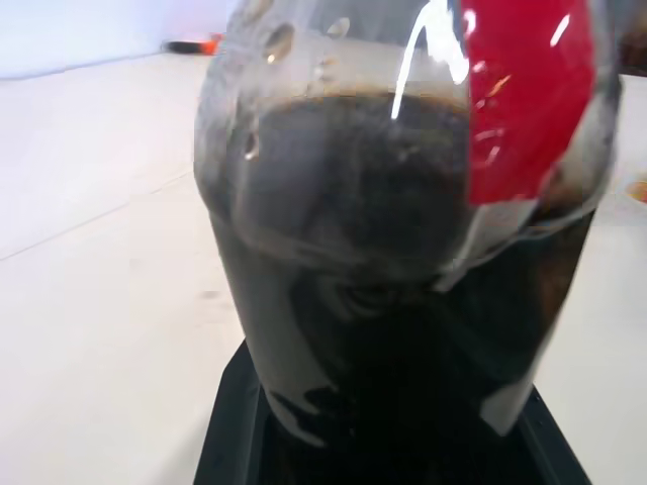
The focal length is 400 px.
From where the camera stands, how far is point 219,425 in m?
0.060

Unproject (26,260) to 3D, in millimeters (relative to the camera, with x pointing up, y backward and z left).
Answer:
(-7, -215, 160)

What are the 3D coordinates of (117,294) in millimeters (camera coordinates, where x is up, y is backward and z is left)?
(-23, -194, 99)

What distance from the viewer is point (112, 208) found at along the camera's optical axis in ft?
0.837

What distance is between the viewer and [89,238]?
230mm

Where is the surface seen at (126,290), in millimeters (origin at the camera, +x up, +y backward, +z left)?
(-22, -197, 96)

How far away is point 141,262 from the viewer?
0.214m

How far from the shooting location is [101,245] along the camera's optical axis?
0.226 metres

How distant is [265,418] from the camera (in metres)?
0.058

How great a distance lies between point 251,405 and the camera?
6.0cm

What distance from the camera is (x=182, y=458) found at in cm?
13.4

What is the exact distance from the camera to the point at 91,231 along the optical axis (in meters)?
0.235
